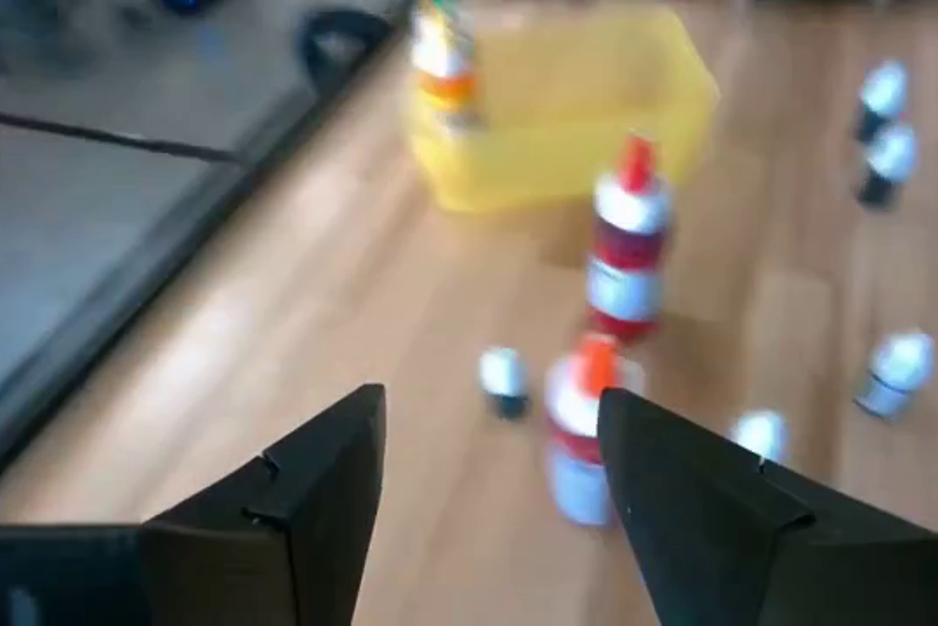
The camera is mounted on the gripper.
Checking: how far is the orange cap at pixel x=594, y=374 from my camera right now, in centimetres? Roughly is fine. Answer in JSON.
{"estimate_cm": 18}
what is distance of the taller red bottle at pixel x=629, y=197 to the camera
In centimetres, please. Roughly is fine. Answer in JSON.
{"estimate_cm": 25}
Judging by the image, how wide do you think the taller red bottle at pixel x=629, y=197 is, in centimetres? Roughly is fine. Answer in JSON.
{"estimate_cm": 3}
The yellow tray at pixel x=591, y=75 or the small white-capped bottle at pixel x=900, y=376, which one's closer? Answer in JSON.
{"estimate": "small white-capped bottle"}
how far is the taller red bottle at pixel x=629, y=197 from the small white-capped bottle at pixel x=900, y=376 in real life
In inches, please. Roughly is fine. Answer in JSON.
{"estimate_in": 6}
